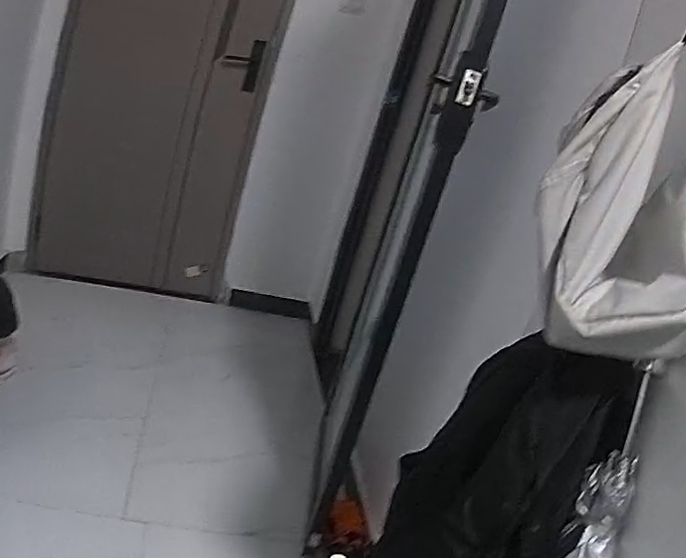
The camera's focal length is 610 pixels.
The spot at (292,4) lies at roughly 7 feet from the camera.
Relative to the camera, the spot at (175,288) sits at a depth of 8 feet.
The depth of the spot at (314,292) is 9 feet.
distance from the spot at (685,208) to the spot at (275,164) is roughly 7 feet
In terms of distance to the camera, between the spot at (661,370) and the spot at (275,164) the larger belongs to the spot at (275,164).
By my estimate, the spot at (381,178) is 7 feet from the camera.
As the crow flies, the spot at (314,292) to the spot at (661,370) is 7 feet.
